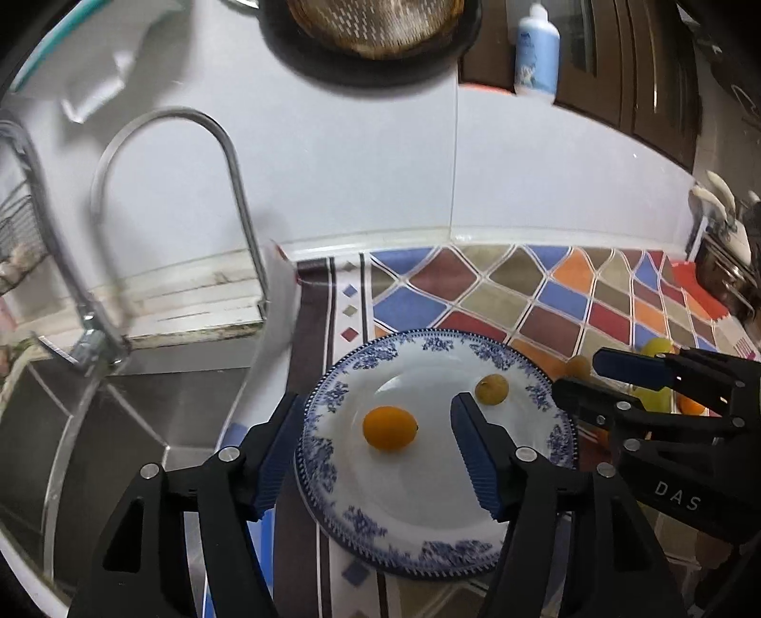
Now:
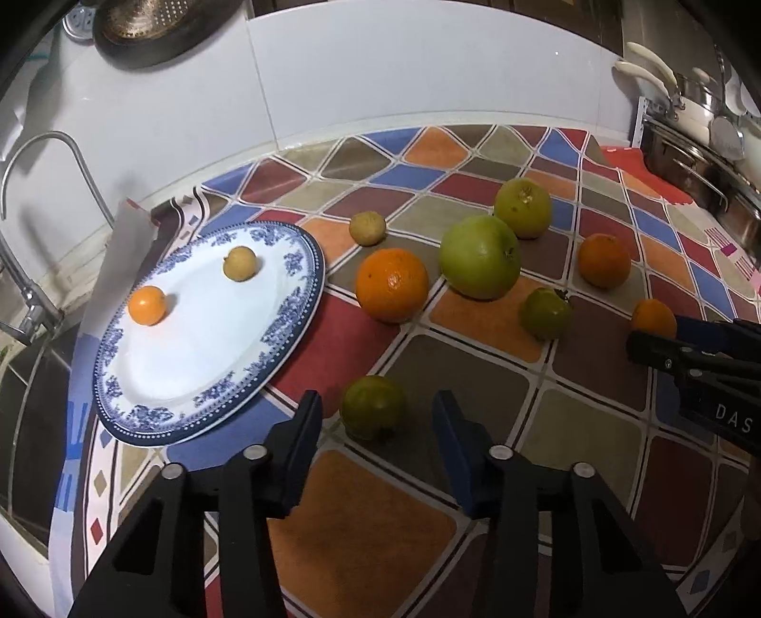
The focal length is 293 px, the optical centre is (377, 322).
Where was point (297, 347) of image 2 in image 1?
hidden
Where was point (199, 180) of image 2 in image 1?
[360, 246]
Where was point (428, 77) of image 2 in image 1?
[579, 199]
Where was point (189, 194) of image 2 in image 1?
[353, 260]
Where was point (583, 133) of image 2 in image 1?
[661, 254]
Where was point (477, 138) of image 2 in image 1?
[601, 262]
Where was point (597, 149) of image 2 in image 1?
[670, 270]
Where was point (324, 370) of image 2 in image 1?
hidden
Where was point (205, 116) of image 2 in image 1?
[388, 176]
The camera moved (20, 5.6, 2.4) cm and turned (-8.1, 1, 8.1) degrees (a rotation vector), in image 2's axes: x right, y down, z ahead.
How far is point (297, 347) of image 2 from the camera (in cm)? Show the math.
In image 1: hidden, so can't triangulate
Depth by eye ≈ 16.2 cm
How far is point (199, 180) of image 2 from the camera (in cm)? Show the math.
In image 1: (360, 246)
Lens distortion: too large to triangulate
Depth by eye ≈ 30.5 cm
